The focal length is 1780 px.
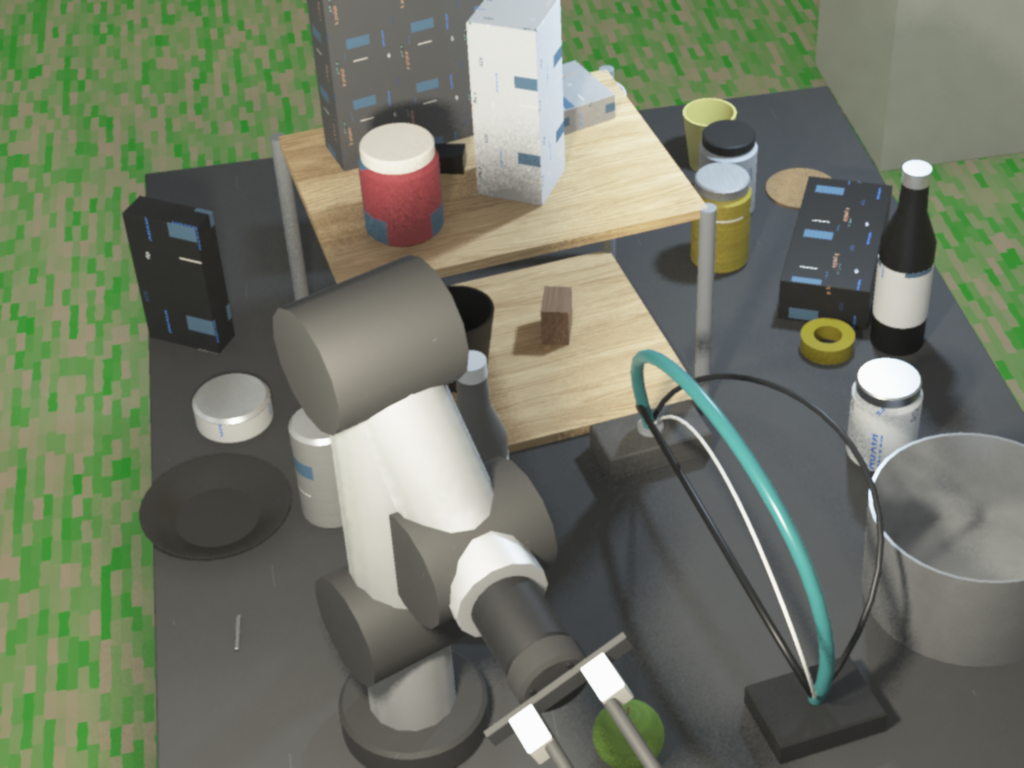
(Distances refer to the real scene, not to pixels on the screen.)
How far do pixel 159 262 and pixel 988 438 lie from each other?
91.9cm

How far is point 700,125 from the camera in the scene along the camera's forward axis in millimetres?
2240

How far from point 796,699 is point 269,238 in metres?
0.96

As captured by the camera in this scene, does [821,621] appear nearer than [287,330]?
No

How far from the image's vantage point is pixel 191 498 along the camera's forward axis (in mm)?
1865

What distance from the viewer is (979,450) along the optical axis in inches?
68.20

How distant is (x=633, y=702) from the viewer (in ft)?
5.13

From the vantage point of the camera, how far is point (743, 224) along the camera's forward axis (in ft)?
6.85

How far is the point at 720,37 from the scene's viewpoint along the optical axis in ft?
14.26

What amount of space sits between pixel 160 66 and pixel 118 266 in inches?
32.63

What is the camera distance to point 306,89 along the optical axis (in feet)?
13.92

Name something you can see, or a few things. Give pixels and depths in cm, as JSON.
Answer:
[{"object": "can", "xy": [232, 408], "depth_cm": 192.6}, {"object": "box", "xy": [179, 273], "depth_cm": 199.5}]

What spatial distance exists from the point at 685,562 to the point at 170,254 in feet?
2.21

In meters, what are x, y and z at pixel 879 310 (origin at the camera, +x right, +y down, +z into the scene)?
(0.408, -0.082, 1.975)

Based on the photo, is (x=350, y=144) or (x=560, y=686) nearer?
(x=560, y=686)

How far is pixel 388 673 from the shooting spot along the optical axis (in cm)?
149.1

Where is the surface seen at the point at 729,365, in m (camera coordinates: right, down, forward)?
(0.244, -0.021, 1.998)

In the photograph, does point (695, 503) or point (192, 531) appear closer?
point (695, 503)
